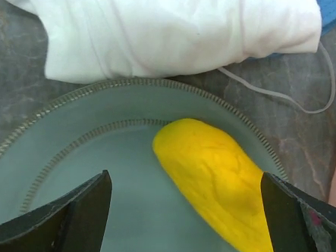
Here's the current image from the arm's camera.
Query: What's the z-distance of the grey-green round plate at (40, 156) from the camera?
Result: ~7.4 in
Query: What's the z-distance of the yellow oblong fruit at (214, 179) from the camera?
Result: ~6.6 in
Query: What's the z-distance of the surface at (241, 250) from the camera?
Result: ~6.9 in
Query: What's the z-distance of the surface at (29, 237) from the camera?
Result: ~3.1 in
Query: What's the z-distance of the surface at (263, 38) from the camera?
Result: ~8.1 in
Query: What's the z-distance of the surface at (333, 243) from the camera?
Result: ~2.9 in
